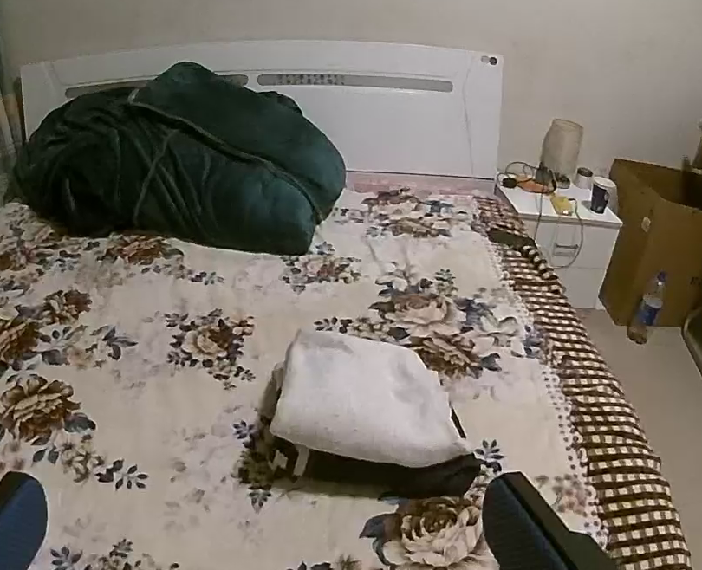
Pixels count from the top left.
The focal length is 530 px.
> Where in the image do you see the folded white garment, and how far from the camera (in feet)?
x=362, y=395, 2.5ft
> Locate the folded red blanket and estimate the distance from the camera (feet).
No folded red blanket in view
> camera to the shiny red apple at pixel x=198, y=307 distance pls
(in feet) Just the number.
No shiny red apple in view
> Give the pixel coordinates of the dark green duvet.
x=172, y=157
